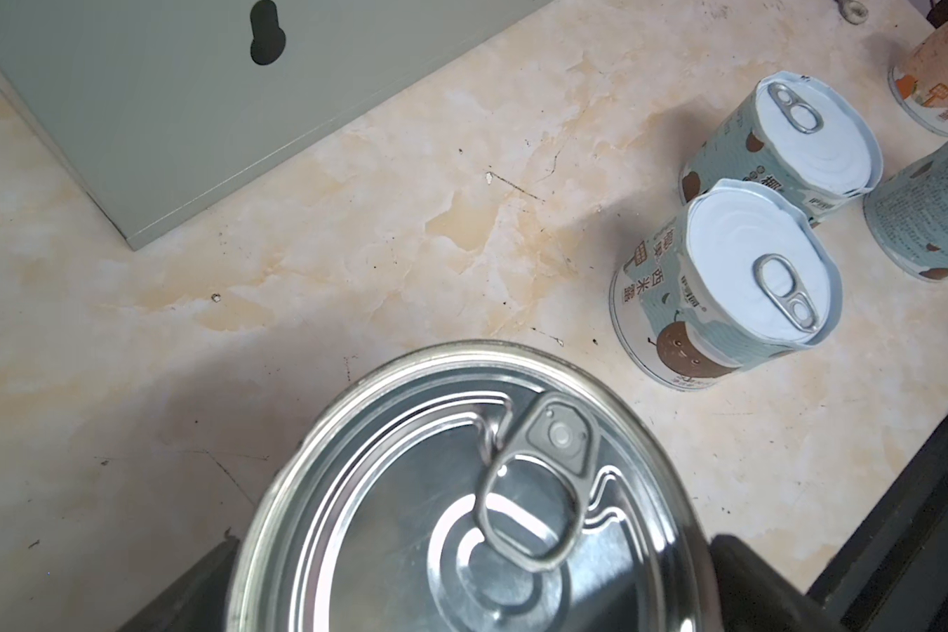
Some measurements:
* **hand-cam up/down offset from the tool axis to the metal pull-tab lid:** Up by 1.7 cm.
